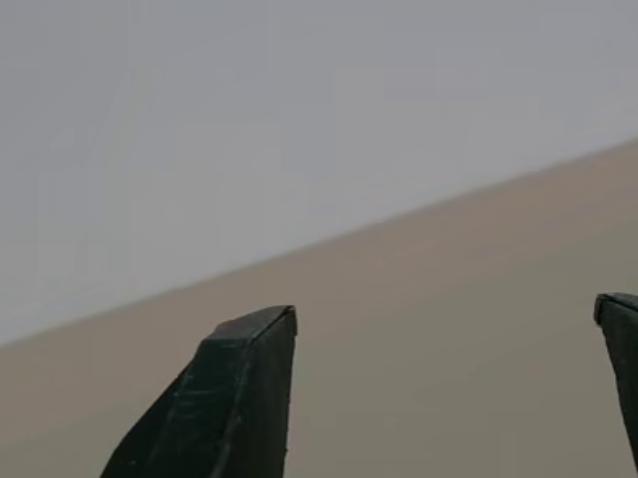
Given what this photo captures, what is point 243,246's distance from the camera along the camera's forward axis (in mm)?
576

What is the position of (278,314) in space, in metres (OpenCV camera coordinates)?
(-0.006, 0.011, 0.095)

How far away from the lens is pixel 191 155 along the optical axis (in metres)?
0.534

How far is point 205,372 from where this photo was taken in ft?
0.243

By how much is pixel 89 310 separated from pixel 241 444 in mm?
524

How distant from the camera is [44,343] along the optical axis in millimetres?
551

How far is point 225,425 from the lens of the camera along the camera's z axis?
66mm

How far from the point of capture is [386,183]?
0.597 meters

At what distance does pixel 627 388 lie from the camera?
9.1 cm

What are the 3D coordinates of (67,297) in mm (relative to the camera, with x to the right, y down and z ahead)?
(-205, 49, 548)

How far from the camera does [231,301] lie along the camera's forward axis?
54.2cm

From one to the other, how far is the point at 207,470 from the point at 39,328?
0.539 meters

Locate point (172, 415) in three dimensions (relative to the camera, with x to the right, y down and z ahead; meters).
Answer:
(-0.015, 0.019, 0.069)

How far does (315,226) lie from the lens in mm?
590
